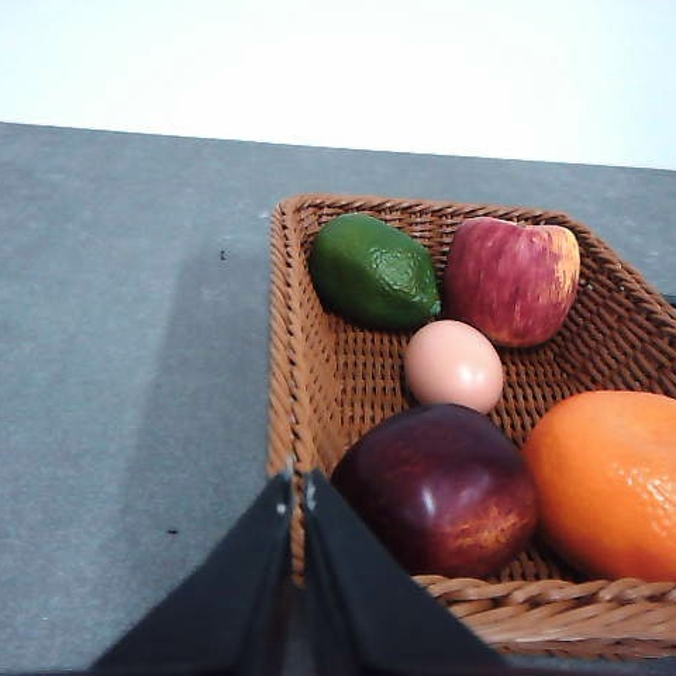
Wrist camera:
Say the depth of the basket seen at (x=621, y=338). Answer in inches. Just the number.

13.0

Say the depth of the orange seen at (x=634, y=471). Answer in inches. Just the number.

8.2

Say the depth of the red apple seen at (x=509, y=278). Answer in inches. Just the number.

13.0

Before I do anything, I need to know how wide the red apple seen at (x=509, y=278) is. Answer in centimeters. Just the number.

6.7

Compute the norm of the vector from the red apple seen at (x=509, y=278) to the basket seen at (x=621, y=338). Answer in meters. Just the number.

0.065

